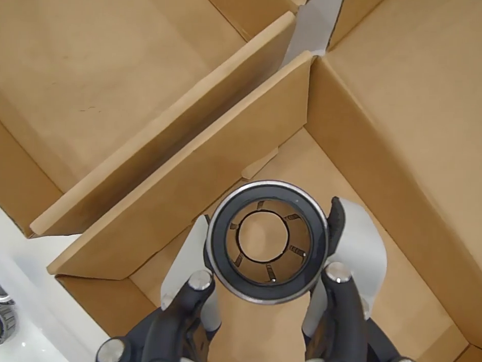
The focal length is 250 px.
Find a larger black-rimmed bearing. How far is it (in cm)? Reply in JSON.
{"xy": [281, 277], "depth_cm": 10.8}
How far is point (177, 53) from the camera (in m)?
0.199
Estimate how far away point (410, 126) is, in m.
0.142
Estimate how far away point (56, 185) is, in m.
0.191
